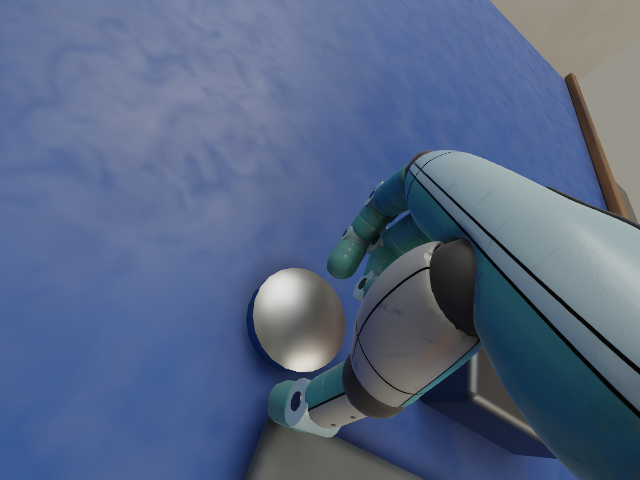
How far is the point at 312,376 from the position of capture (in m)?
0.20

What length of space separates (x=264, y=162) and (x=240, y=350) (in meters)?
0.14

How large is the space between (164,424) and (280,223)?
0.461 ft

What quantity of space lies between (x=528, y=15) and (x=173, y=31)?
2.85 meters

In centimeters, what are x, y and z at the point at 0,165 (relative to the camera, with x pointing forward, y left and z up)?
(16.7, 16.5, 3.8)

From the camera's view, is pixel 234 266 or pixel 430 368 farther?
pixel 234 266

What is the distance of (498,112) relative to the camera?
1.968 ft

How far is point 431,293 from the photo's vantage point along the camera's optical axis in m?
0.09

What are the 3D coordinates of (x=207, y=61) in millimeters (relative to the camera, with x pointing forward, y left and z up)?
(273, 95, 151)

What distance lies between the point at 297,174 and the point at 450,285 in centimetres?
20.8

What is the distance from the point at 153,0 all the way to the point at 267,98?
119mm

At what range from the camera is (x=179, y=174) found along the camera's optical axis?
216 mm

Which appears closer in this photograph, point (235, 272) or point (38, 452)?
point (38, 452)

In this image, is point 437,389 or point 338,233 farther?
point 338,233

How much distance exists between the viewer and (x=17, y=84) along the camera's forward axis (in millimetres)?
187

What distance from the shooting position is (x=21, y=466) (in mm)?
128

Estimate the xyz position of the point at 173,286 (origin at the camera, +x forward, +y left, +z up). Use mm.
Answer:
(185, 84, -27)

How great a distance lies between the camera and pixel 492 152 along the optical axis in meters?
0.51

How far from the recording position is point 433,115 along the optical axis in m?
0.45

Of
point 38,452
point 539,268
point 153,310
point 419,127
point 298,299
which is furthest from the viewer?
point 419,127

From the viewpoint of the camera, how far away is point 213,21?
0.30 m

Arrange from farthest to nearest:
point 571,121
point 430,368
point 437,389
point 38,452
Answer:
1. point 571,121
2. point 437,389
3. point 38,452
4. point 430,368

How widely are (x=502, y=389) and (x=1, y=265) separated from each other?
293 mm
